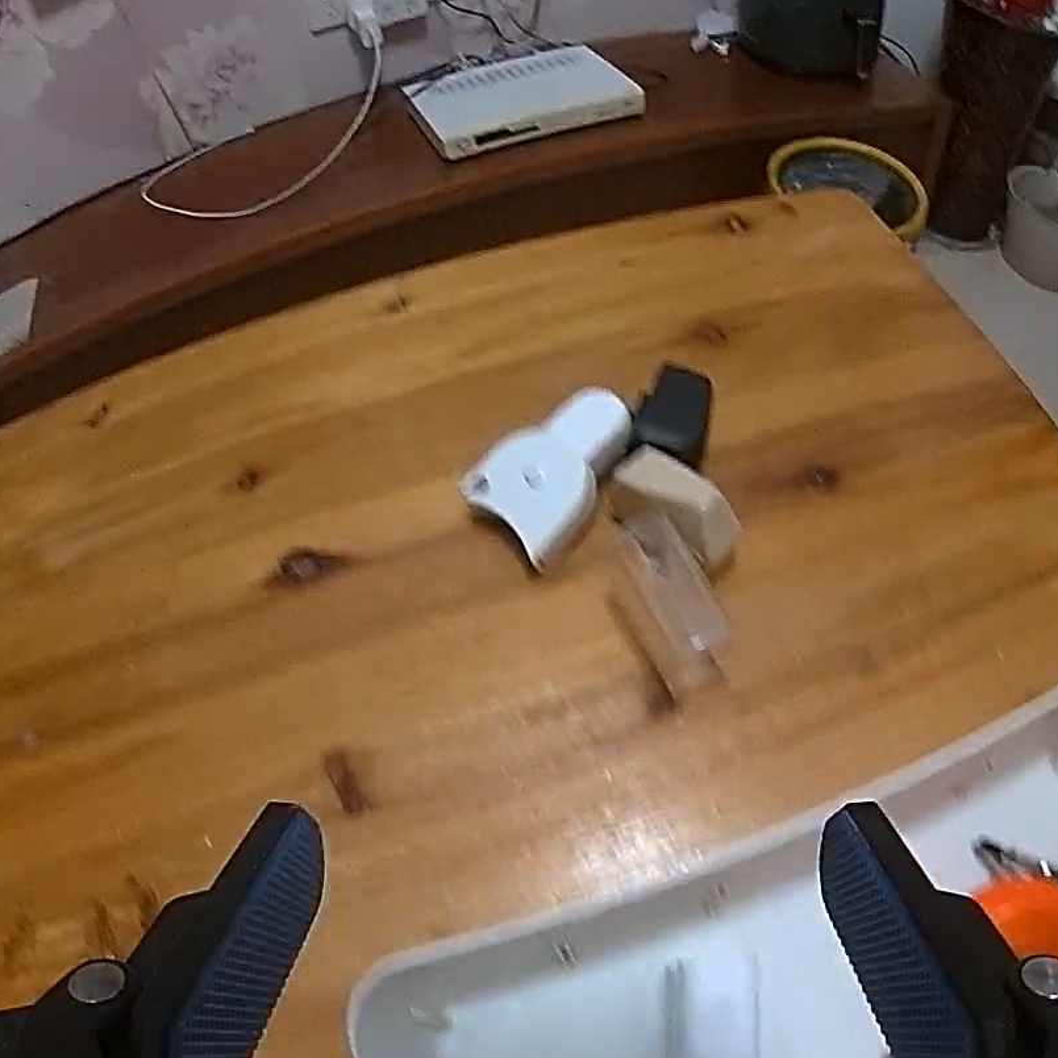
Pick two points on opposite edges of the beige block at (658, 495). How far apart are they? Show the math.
Actual span ~ 5.9 cm
Opposite edges: (617, 469), (734, 543)
Apparent span = sqrt((734 - 617)**2 + (543 - 469)**2) = 138 px
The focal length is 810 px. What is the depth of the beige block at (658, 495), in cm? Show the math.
Distance from the camera = focal length * actual span / apparent span = 810 * 5.9 / 138 = 34.6 cm
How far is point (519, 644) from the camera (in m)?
0.34
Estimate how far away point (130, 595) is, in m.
0.36
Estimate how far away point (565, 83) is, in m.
1.03
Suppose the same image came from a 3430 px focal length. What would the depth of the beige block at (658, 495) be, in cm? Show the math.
Distance from the camera = focal length * actual span / apparent span = 3430 * 5.9 / 138 = 146.6 cm
